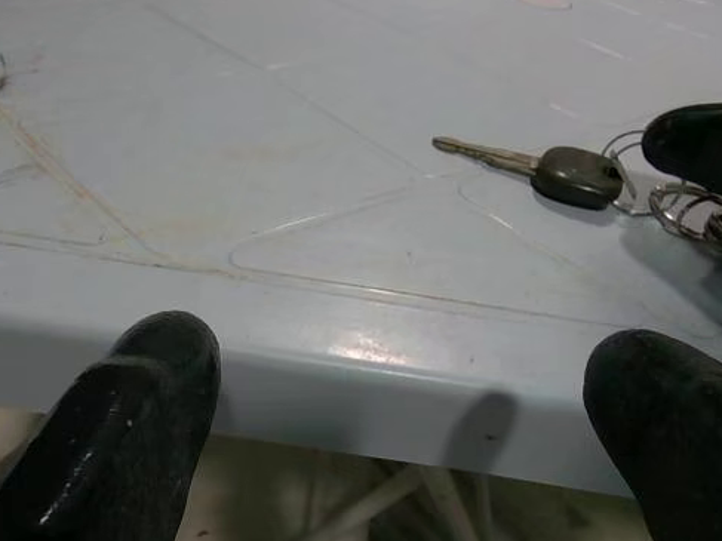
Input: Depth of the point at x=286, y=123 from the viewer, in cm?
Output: The point at x=286, y=123 sits about 25.6 centimeters away.
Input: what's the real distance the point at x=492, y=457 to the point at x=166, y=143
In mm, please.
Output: Looks like 163 millimeters.
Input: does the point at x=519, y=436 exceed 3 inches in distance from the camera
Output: yes
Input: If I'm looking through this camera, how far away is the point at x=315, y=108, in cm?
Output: The point at x=315, y=108 sits about 27.0 centimeters away.
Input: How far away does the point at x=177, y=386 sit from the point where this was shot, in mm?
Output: It's about 79 millimeters away.
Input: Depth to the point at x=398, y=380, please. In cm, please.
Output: Approximately 16.3 centimeters.
